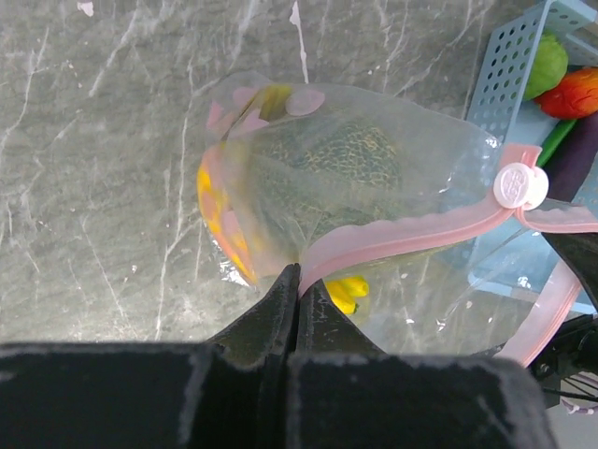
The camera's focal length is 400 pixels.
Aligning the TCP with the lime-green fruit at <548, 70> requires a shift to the right.
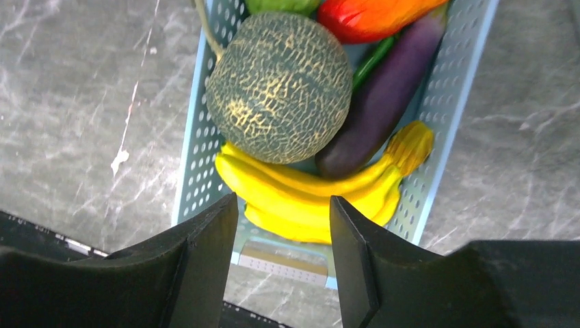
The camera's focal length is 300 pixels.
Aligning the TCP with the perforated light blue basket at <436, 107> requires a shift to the right.
